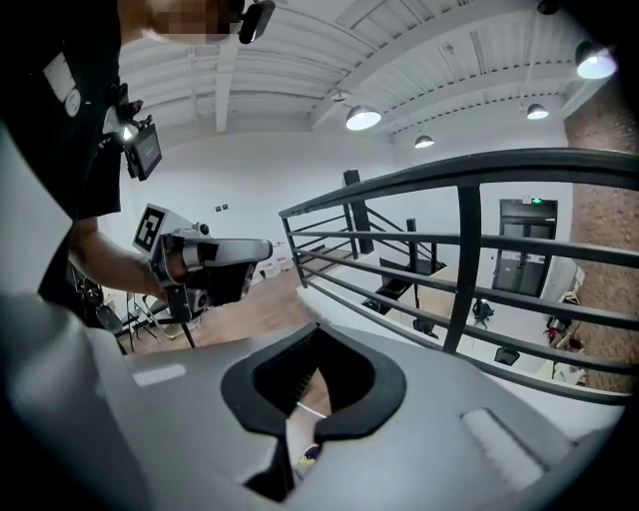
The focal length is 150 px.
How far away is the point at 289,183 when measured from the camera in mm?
2689

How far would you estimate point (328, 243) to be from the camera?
11.286ft

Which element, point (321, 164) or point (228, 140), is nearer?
point (228, 140)

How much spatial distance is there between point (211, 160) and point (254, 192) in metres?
0.90

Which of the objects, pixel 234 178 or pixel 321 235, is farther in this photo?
pixel 234 178

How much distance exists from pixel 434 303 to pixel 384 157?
4491 mm

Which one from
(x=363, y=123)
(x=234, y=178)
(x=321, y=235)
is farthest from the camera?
(x=234, y=178)

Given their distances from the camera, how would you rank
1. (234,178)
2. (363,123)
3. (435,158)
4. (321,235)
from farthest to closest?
1. (435,158)
2. (234,178)
3. (363,123)
4. (321,235)

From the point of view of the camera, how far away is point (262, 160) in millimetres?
2335

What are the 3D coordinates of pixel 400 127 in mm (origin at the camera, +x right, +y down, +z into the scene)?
(2623, -4085, 3774)

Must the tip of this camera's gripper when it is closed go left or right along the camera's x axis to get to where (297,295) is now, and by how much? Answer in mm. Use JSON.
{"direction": "left", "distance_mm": 272}

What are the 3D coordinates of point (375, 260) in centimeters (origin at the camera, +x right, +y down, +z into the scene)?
(81.3, 13.7, 215.1)

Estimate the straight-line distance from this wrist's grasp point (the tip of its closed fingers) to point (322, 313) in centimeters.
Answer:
128.1

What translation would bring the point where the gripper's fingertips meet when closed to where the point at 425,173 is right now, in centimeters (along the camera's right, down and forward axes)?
(30.4, -27.6, 24.3)

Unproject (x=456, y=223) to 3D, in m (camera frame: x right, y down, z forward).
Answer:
(4.240, -0.895, 3.738)

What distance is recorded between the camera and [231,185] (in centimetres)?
215.4

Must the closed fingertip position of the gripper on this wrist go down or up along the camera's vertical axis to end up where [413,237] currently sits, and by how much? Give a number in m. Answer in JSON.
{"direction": "up", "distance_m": 0.104}

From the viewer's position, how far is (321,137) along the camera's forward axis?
287.5 centimetres

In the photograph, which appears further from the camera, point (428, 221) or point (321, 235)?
point (428, 221)

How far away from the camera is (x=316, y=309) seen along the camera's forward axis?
1369 millimetres

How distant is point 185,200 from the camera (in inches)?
71.01

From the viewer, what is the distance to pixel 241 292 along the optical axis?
18.4cm

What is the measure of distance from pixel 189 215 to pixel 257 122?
6.535 ft

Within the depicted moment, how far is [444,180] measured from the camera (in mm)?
322

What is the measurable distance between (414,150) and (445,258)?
3855mm

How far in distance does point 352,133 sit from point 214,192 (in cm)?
358.4

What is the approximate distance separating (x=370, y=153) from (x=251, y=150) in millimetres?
3257
